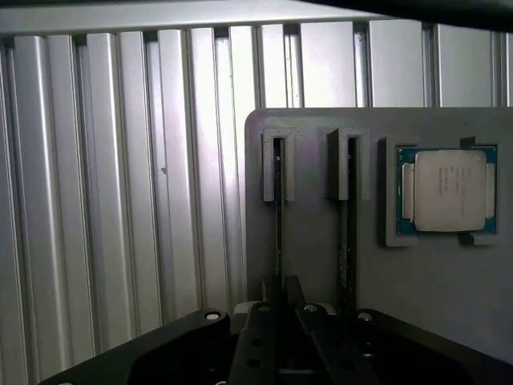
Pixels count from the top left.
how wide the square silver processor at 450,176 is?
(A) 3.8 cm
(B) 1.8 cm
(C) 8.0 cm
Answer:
(A)
